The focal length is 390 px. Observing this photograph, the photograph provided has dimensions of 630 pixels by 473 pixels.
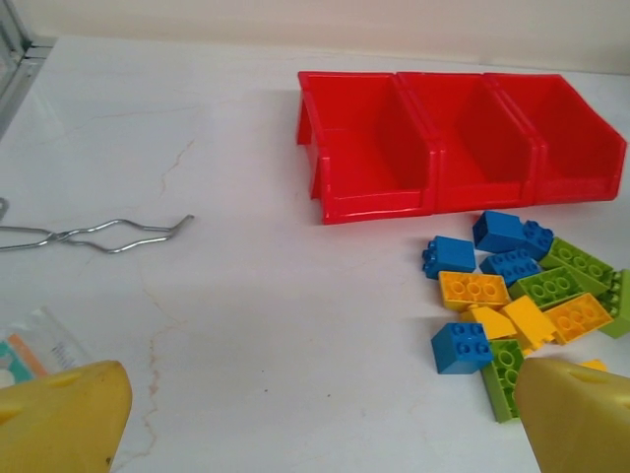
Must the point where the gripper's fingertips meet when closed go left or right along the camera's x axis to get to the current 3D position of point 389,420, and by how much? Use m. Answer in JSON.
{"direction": "right", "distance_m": 0.057}

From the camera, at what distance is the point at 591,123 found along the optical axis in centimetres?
47.1

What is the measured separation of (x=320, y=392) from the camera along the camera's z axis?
31.0 cm

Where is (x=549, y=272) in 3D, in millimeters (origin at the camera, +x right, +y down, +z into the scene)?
(234, 36, 383)

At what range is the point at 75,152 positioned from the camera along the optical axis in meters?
0.428

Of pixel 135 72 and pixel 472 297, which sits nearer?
pixel 472 297

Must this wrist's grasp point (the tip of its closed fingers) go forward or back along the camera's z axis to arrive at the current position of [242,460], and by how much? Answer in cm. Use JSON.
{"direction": "forward", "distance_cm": 18.2}

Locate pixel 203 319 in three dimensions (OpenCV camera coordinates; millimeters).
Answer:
(-97, 72, 334)

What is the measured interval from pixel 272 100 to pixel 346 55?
7.15 inches

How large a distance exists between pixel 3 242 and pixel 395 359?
368 mm

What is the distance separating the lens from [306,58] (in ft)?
1.978

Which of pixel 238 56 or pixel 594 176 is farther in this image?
pixel 238 56

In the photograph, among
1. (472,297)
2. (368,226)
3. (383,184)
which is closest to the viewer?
(472,297)

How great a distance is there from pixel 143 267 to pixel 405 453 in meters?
0.272

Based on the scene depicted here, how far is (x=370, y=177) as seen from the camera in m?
0.457

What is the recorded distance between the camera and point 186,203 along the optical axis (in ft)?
1.330

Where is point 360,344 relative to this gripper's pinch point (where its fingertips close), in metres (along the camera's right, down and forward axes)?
(0.038, 0.060, 0.244)

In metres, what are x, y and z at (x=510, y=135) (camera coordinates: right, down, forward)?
(0.225, -0.116, 0.443)

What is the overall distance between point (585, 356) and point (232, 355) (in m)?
0.324

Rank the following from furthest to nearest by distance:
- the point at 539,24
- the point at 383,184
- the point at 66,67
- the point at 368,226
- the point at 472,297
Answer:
the point at 539,24, the point at 66,67, the point at 383,184, the point at 368,226, the point at 472,297

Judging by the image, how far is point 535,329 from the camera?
1.094 feet

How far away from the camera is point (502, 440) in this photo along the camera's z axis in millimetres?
305

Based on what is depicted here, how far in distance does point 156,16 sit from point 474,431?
65.7 cm

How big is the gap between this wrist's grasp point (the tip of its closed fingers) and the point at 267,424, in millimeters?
228

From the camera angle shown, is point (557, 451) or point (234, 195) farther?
point (234, 195)

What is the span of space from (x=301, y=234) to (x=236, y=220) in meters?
0.069

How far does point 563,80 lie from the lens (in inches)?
19.90
